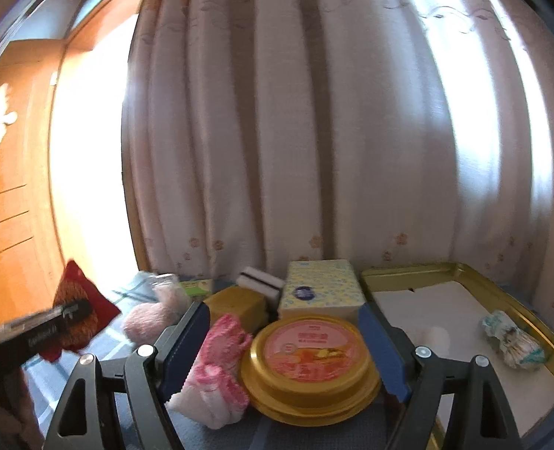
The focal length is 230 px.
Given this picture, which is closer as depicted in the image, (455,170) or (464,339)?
(464,339)

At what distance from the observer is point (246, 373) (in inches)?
5.85

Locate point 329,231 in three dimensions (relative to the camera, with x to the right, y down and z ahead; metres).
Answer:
(0.079, 0.009, 0.337)

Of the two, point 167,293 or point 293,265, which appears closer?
point 167,293

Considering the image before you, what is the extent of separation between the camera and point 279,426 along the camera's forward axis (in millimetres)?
127

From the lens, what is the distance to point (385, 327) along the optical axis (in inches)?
3.09

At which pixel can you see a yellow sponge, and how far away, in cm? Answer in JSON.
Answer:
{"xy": [240, 306], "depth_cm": 24.2}

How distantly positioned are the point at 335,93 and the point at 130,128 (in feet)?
1.13

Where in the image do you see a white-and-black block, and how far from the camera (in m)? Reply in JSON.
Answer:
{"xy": [260, 279], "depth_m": 0.277}

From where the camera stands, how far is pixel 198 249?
39.0 centimetres

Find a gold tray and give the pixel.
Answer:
(503, 288)

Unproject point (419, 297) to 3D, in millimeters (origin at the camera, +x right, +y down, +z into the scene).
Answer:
(206, 101, 271)

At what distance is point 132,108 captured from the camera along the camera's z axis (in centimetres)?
30.9

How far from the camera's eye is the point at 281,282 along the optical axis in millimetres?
272

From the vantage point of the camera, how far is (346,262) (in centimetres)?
31.2

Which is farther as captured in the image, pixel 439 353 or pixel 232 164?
pixel 232 164

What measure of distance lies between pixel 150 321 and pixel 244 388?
0.493 feet

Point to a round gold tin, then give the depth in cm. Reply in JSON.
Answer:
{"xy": [312, 369], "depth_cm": 13.6}

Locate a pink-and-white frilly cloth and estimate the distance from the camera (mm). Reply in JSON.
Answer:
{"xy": [217, 373], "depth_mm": 133}

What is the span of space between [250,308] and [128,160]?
446 mm

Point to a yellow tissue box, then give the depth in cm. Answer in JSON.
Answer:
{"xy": [321, 290], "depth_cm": 24.3}

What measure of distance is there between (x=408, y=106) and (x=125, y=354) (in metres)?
0.48

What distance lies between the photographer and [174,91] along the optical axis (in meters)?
0.31
